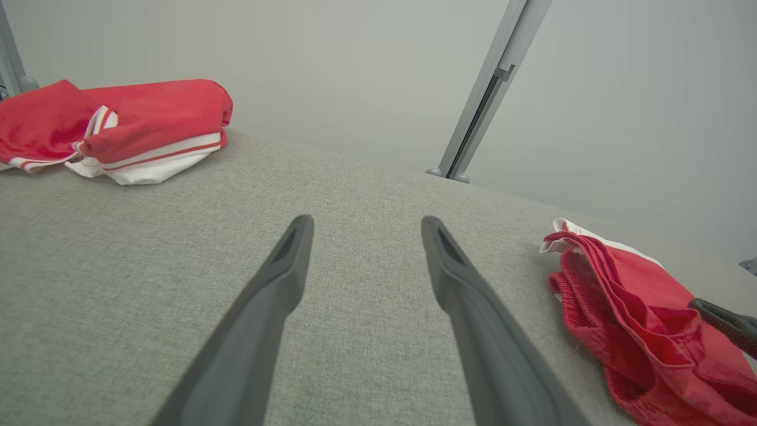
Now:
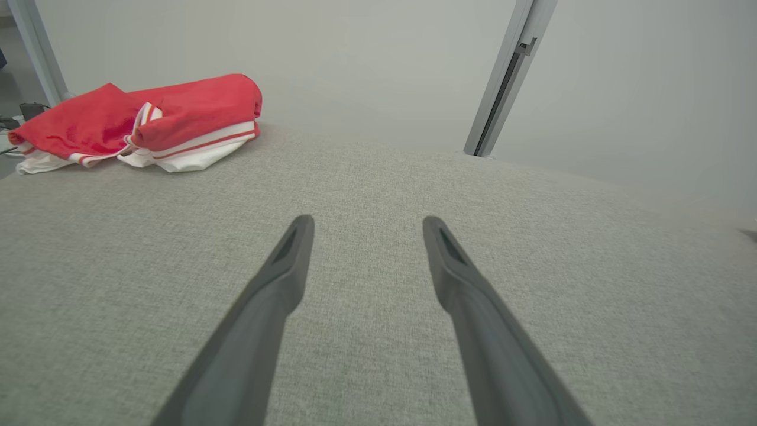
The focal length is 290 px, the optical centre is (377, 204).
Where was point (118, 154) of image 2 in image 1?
[66, 160]
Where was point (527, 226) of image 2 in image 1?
[491, 261]
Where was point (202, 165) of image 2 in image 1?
[158, 179]
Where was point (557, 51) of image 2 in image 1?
[533, 79]
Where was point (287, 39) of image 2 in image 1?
[266, 42]
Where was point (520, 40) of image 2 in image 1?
[499, 65]
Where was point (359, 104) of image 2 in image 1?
[338, 114]
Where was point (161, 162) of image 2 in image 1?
[112, 173]
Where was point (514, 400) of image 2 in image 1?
on the gripper
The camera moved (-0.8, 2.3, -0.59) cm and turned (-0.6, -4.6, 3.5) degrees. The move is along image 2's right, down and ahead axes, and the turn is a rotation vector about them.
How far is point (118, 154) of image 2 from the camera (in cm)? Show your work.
Same point in image 1: (66, 160)
Lens distortion: too large to triangulate
Estimated depth ≈ 26.9 cm
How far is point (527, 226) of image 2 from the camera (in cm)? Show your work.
Same point in image 1: (491, 261)
Lens distortion: small
With the camera's turn undone = (491, 261) rotated by (0.6, 4.6, -3.5) degrees = (522, 252)
Shift in y = 252 - 226 = 26 px
Pixels from centre = 252 - 204 = 48 px
Depth = (focal length · move down - pixels from centre · move ahead) / shift = (290 · 2.3 - 48 · (-0.59)) / 26 = (667 - (-28.32)) / 26 = 695.32 / 26 = 26.7 cm
